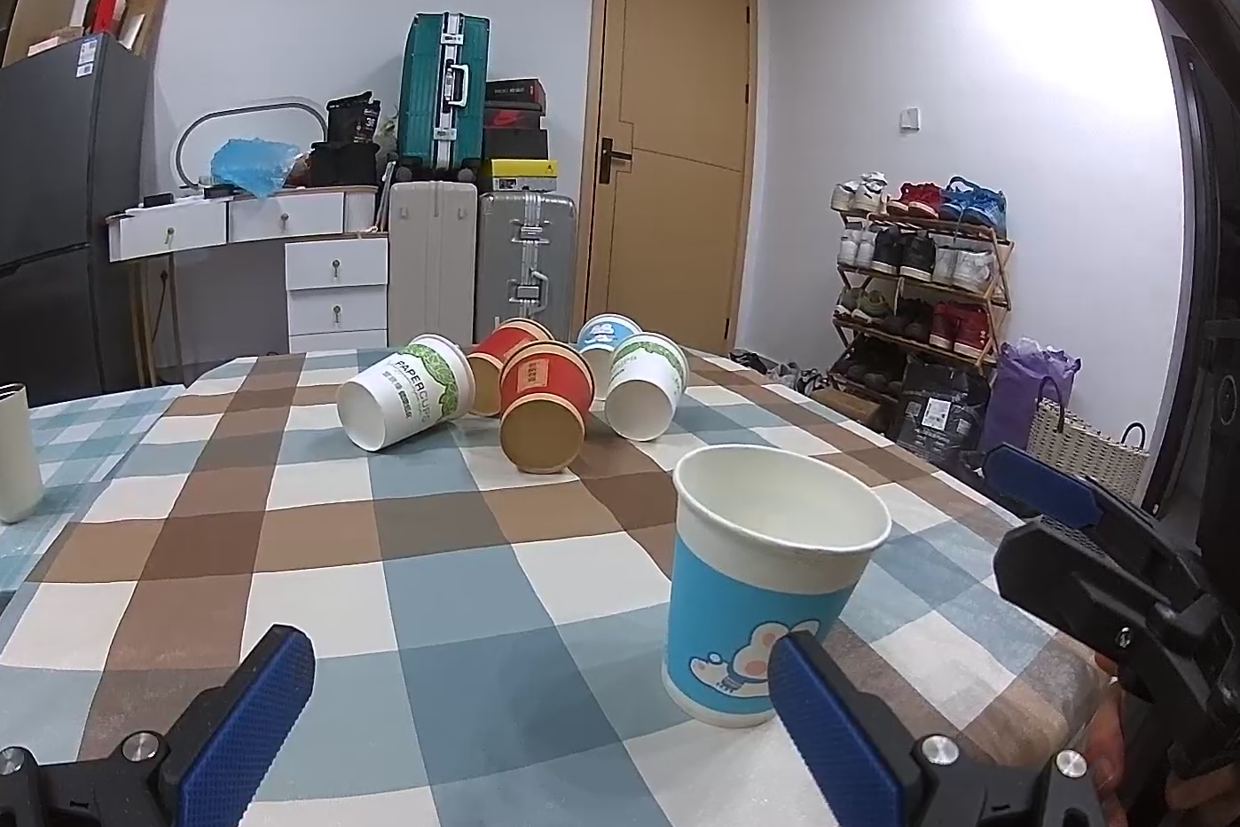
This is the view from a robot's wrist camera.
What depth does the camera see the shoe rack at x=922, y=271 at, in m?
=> 1.804
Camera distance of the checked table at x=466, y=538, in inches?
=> 12.4
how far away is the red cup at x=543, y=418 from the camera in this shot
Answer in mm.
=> 382
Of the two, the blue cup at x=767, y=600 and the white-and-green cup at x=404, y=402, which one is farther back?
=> white-and-green cup
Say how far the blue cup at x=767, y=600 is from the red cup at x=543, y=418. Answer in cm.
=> 24.7
